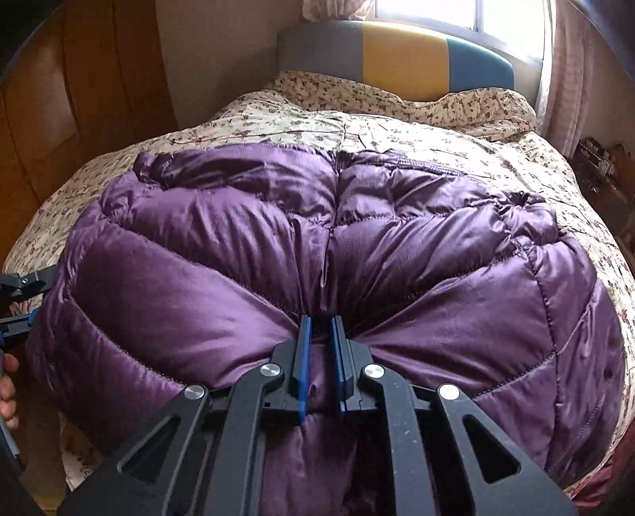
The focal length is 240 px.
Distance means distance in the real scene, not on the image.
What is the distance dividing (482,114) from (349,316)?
1.157m

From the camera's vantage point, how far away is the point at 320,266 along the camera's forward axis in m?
0.125

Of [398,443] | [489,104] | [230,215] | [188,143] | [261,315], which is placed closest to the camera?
[398,443]

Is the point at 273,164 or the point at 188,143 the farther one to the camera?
the point at 188,143

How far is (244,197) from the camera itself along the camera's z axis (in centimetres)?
14.1

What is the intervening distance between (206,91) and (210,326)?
1694 mm

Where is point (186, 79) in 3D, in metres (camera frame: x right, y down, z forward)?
(-0.864, -1.234, 1.058)

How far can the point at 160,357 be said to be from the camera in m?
0.077

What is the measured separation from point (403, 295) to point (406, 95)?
1035 millimetres

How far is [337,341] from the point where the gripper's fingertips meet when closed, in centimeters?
3.7

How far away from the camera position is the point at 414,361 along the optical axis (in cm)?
8.9

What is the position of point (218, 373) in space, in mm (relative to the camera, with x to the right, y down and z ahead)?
(-37, 39, 79)

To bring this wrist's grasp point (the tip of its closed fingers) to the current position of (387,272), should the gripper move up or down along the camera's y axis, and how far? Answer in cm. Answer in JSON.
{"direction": "up", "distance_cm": 3.4}

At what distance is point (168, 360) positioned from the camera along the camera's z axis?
0.253ft

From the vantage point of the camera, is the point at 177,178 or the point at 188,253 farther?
the point at 177,178

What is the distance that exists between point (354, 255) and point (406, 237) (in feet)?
0.100

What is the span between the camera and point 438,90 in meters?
0.731

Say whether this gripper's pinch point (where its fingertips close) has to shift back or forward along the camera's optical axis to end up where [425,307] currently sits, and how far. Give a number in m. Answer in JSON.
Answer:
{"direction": "back", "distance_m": 0.026}

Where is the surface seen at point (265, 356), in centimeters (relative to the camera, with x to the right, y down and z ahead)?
(-2.1, 3.5, 9.2)

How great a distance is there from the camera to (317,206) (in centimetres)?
14.9

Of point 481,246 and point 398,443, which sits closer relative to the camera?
point 398,443

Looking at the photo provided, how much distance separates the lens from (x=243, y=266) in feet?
0.378

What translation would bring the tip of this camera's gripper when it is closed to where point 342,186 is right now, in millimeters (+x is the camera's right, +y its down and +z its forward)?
(16, -94, 37)

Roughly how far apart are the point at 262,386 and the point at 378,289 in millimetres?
72

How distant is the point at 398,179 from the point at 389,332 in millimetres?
111

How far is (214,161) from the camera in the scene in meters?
0.161

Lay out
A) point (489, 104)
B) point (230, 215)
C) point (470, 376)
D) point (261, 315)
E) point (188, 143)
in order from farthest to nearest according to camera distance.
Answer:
point (489, 104), point (188, 143), point (230, 215), point (261, 315), point (470, 376)
